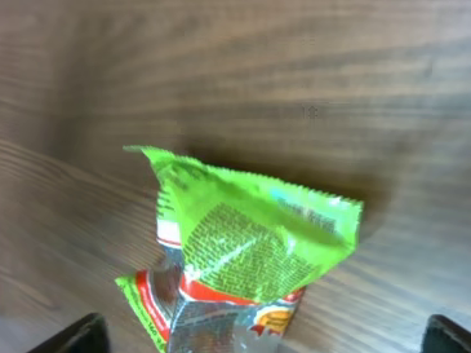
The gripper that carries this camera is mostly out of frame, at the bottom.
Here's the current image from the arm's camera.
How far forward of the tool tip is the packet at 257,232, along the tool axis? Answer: 98 mm
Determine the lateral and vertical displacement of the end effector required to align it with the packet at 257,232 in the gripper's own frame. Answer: 3 mm to the left / 31 mm down
